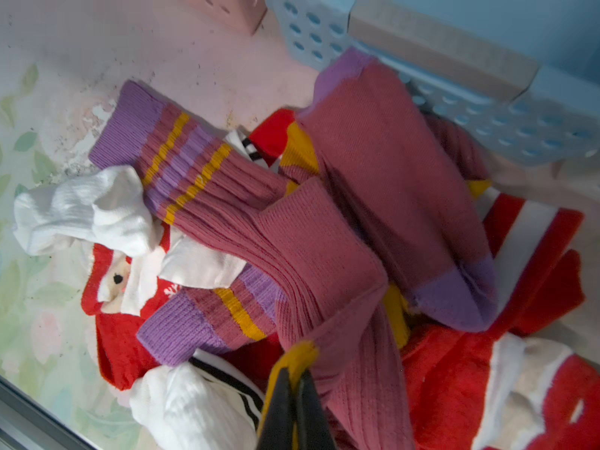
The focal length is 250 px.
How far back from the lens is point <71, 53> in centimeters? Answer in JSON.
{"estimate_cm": 22.6}
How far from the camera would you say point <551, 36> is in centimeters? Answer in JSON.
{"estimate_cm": 18.5}
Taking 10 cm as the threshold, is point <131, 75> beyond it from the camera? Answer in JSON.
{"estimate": true}
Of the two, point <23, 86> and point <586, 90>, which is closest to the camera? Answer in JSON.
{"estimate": "point <586, 90>"}
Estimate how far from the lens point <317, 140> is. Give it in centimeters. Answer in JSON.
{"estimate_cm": 16.2}
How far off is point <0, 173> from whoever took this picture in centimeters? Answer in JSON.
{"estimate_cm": 22.8}
